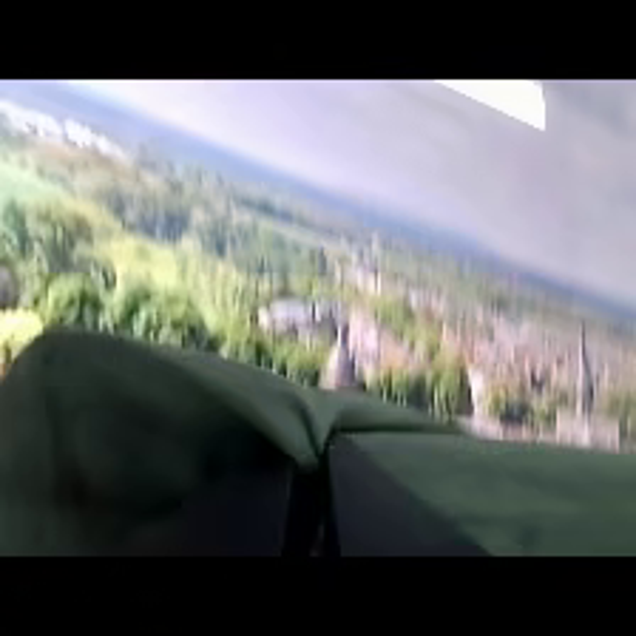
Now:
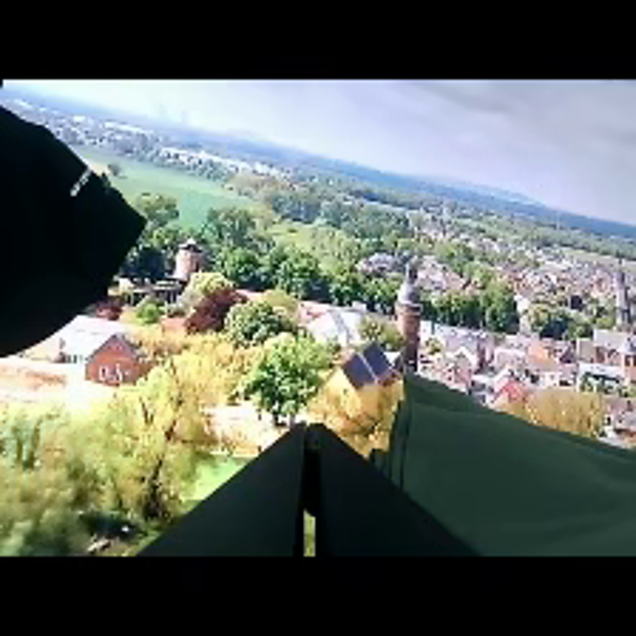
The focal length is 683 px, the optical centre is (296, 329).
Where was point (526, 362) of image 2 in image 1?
hidden
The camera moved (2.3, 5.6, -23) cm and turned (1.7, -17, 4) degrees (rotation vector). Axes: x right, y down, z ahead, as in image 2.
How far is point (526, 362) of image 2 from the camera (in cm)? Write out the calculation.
In image 1: hidden, so can't triangulate
Depth by eye ≈ 54.5 cm
